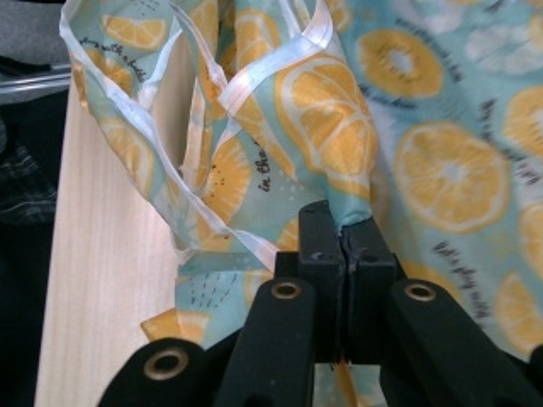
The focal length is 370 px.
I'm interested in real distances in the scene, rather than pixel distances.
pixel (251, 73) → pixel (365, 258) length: 73 mm
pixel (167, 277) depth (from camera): 200 mm
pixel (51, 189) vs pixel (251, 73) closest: pixel (251, 73)
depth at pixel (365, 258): 76 mm
